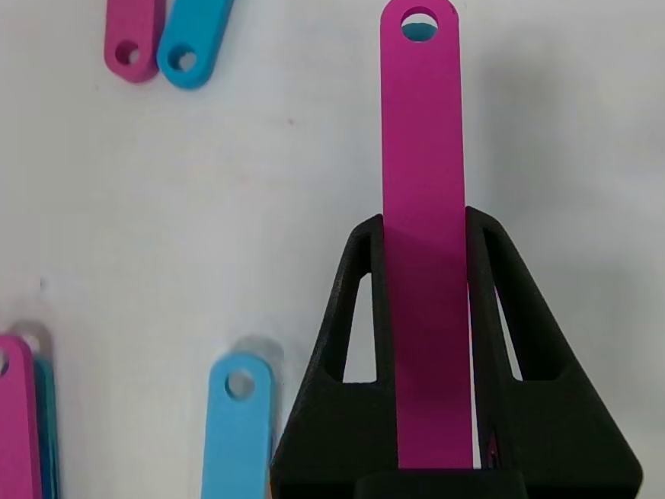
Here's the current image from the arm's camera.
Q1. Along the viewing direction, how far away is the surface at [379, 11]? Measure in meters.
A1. 0.173 m

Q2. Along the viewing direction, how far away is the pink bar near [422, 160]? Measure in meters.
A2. 0.126 m

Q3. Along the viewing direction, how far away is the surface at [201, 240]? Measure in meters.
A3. 0.177 m

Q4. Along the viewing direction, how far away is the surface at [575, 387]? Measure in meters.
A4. 0.079 m

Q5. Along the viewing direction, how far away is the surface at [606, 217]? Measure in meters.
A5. 0.152 m

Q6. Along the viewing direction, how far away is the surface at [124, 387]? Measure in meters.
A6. 0.177 m

